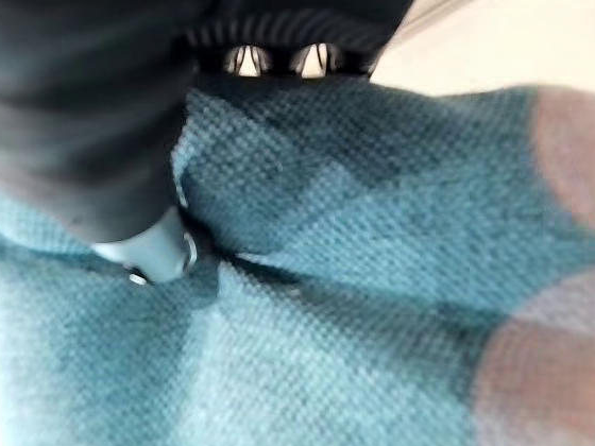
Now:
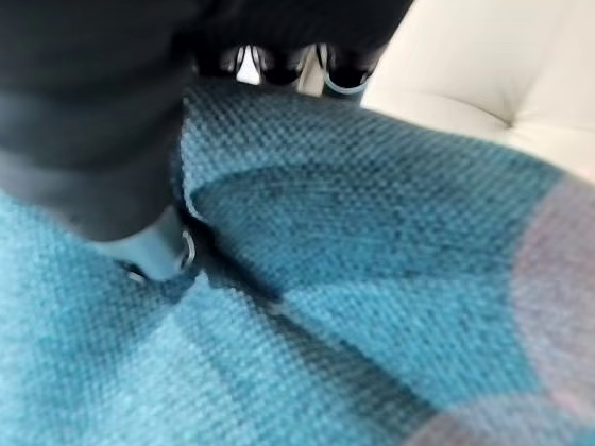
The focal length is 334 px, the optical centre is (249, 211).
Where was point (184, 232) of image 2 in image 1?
on the gripper
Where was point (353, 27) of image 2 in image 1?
on the gripper
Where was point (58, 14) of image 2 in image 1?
on the gripper
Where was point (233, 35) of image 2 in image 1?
on the gripper
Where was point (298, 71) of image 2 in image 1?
on the gripper
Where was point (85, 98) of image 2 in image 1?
on the gripper
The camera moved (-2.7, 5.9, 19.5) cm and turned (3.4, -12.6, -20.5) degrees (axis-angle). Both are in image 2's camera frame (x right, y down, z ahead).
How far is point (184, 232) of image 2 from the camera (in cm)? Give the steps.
In image 1: it moves with the camera, so can't triangulate
Depth by eye ≈ 9.4 cm
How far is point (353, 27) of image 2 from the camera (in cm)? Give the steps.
In image 1: it moves with the camera, so can't triangulate
Depth by eye ≈ 7.2 cm
